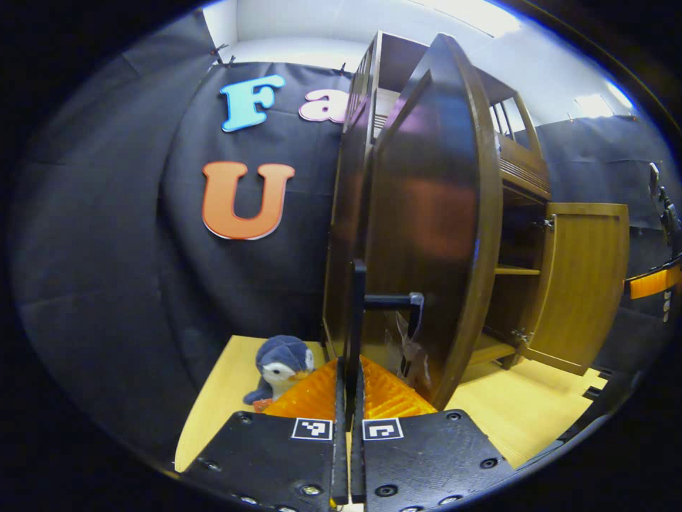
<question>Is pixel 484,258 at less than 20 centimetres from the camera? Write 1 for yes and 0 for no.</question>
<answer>1</answer>
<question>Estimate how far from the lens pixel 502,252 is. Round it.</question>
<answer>Approximately 59 centimetres</answer>
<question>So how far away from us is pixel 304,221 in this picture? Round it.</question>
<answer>Approximately 72 centimetres</answer>
